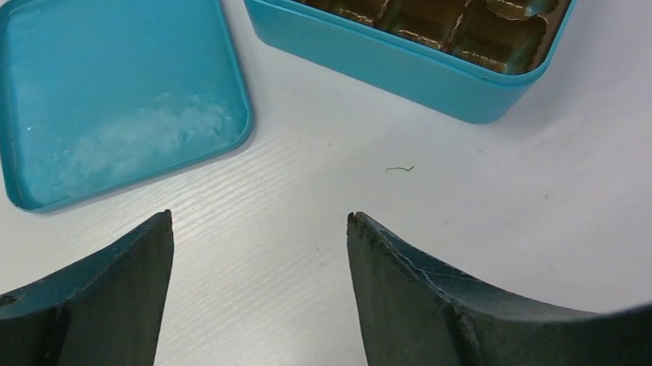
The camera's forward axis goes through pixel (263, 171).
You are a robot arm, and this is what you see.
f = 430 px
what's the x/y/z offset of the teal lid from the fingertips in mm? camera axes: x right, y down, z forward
-112, -86, 175
